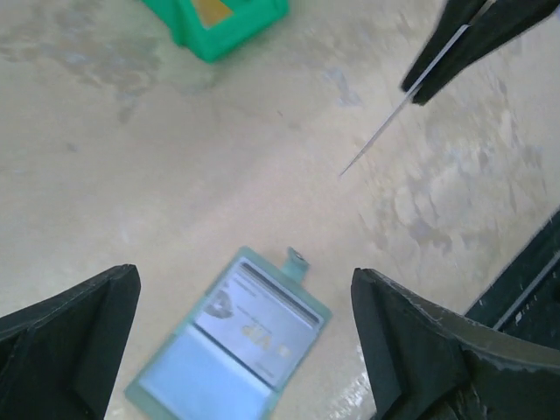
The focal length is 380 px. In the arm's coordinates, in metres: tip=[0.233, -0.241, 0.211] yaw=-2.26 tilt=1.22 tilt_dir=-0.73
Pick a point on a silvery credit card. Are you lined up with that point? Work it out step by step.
Silvery credit card: at (254, 318)
Where the gripper would land, going straight down: (228, 321)
Error right in the picture: about 0.022 m
Error up in the picture: about 0.003 m
Picture right, in the arm's axes = (cos(yaw), sin(yaw)) = (cos(-2.26), sin(-2.26)) = (-0.636, -0.772)
Picture up, in the arm's axes = (-sin(yaw), cos(yaw)) = (0.772, -0.636)
Move = error right * picture right + error up * picture up = 0.022 * (-0.636, -0.772) + 0.003 * (0.772, -0.636) = (-0.012, -0.019) m
Target = tip + move = (0.233, -0.241) + (-0.012, -0.019) = (0.221, -0.260) m
Length of the move = sqrt((-0.012)^2 + (-0.019)^2) = 0.022 m
Lined up (within 0.02 m)? 0.022 >= 0.02, so no
